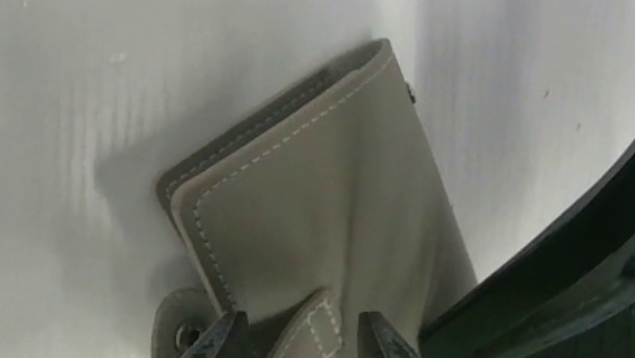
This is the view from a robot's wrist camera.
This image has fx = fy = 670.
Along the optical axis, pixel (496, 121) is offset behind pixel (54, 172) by 7 centimetres.
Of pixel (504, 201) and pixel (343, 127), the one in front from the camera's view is pixel (343, 127).
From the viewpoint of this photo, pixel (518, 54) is 22 centimetres away.
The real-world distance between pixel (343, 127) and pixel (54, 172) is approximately 7 centimetres.
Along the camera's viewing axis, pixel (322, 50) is 18 centimetres out.
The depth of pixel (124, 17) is 16 centimetres.
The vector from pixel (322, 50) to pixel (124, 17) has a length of 5 centimetres.
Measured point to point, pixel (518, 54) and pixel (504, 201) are 5 centimetres apart.
